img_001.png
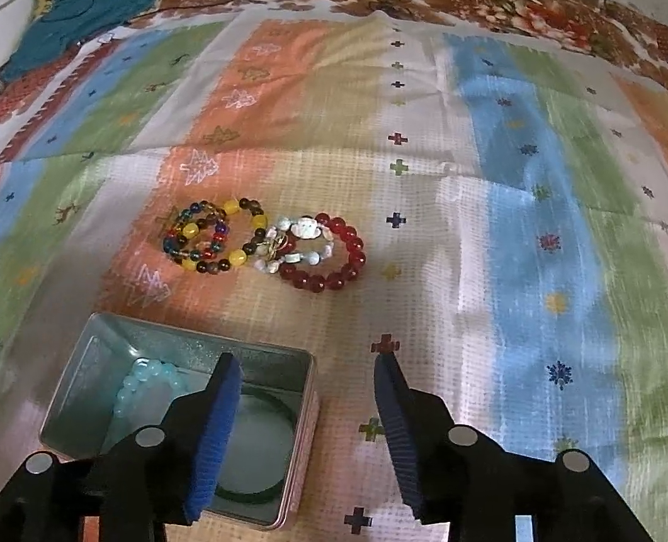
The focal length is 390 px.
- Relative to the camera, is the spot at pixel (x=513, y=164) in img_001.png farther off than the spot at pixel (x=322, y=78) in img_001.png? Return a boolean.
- False
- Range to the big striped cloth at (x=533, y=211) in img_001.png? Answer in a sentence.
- The big striped cloth at (x=533, y=211) in img_001.png sits 13 inches from the camera.
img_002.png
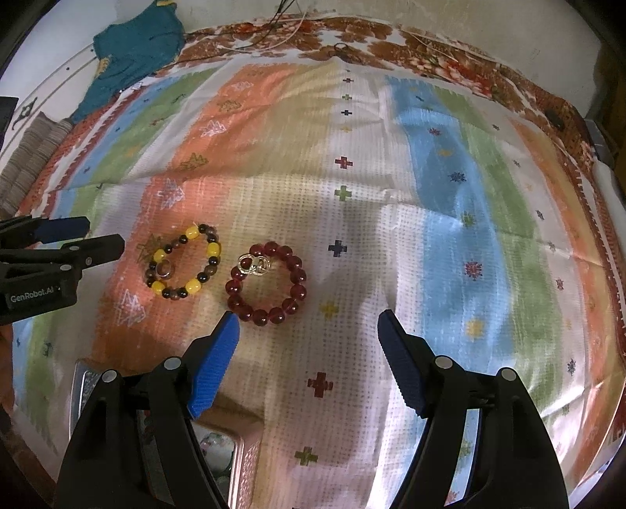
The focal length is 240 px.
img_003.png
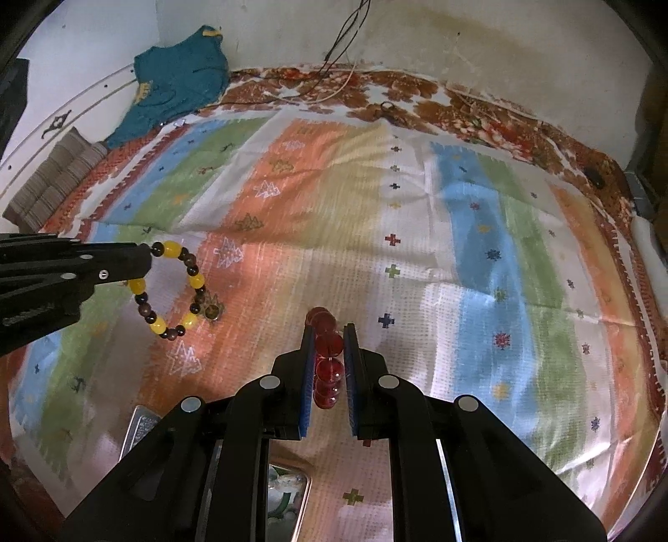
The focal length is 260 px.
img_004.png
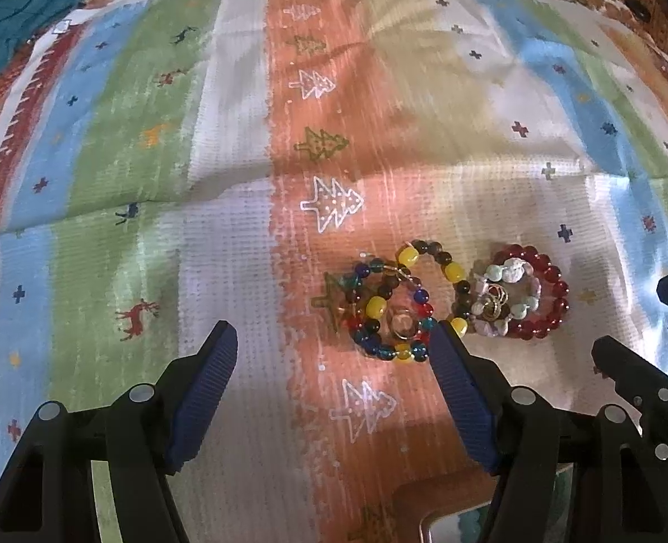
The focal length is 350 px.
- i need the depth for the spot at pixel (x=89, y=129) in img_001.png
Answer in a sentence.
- In camera coordinates, the spot at pixel (x=89, y=129) in img_001.png has a depth of 16 inches.
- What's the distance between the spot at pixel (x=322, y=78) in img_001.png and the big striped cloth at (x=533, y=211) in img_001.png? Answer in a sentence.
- Taking depth into account, the spot at pixel (x=322, y=78) in img_001.png and the big striped cloth at (x=533, y=211) in img_001.png are 12 inches apart.
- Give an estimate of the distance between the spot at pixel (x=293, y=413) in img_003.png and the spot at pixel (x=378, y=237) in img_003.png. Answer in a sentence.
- The actual distance between the spot at pixel (x=293, y=413) in img_003.png and the spot at pixel (x=378, y=237) in img_003.png is close to 11 inches.
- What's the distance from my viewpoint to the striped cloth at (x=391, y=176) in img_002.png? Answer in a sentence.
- The striped cloth at (x=391, y=176) in img_002.png sits 10 inches from the camera.
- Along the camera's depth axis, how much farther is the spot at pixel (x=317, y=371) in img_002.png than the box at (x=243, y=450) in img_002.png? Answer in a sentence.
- Subtracting the depth of the box at (x=243, y=450) in img_002.png from that of the spot at pixel (x=317, y=371) in img_002.png gives 3 inches.
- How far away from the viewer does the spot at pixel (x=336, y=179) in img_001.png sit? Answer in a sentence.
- The z-distance from the camera to the spot at pixel (x=336, y=179) in img_001.png is 14 inches.
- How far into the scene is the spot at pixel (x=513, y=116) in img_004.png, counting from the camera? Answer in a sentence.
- From where the picture was taken, the spot at pixel (x=513, y=116) in img_004.png is about 11 inches away.
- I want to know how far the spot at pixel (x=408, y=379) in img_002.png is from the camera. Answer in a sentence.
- The scene depth at the spot at pixel (x=408, y=379) in img_002.png is 3 inches.
